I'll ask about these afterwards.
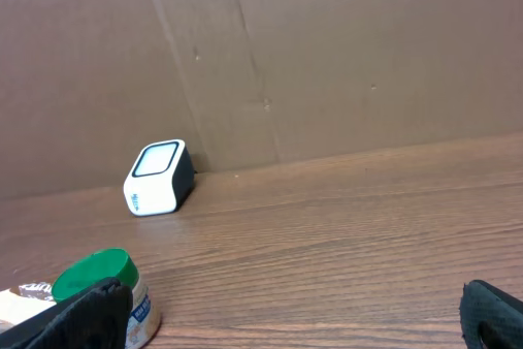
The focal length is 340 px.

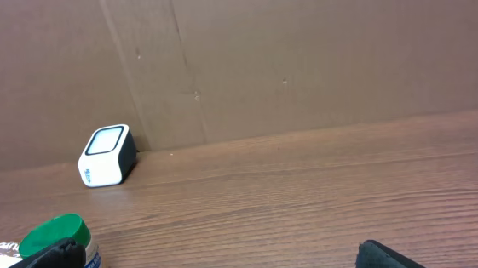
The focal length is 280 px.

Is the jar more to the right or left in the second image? left
